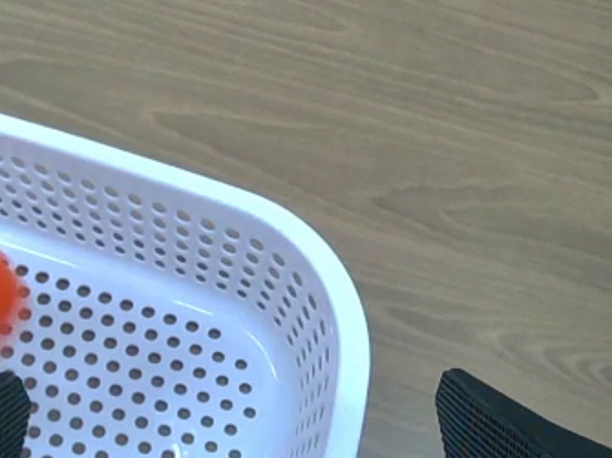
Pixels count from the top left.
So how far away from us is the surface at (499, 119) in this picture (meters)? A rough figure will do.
0.42

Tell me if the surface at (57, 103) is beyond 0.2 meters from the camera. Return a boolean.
True

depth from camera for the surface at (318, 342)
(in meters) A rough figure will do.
0.30

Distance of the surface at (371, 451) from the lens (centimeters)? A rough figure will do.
34

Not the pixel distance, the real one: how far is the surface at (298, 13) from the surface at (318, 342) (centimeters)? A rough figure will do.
23

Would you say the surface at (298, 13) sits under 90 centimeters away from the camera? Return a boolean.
True

